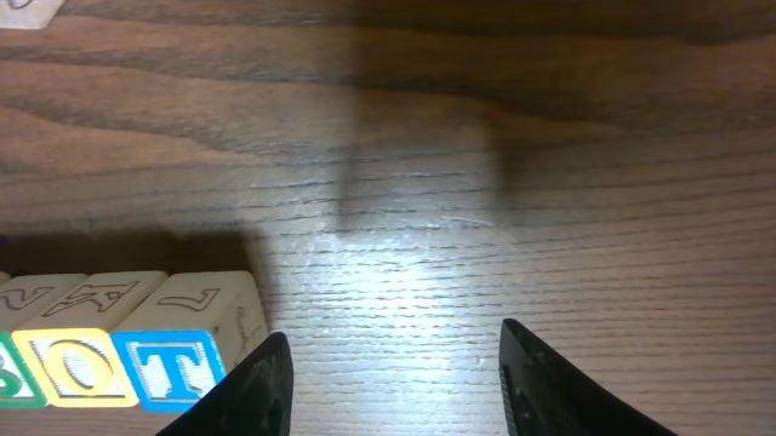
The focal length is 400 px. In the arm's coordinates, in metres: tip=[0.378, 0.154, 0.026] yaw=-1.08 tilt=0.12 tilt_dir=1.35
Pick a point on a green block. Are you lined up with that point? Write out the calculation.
Green block: at (22, 395)
Going straight down, the gripper lands at: (394, 285)
Error right in the picture: about -0.111 m
Error up in the picture: about -0.028 m
Picture right, in the arm's axes = (cos(yaw), sin(yaw)) = (cos(-1.08), sin(-1.08)) = (0.471, -0.882)
Picture up, in the arm's axes = (-sin(yaw), cos(yaw)) = (0.882, 0.471)
Move = error right * picture right + error up * picture up = -0.111 * (0.471, -0.882) + (-0.028) * (0.882, 0.471) = (-0.077, 0.085) m
Target = tip + move = (0.378, 0.154) + (-0.077, 0.085) = (0.301, 0.239) m
Distance to move = sqrt((-0.077)^2 + 0.085^2) = 0.115 m
Lined up (within 0.02 m)? 0.115 >= 0.02, so no
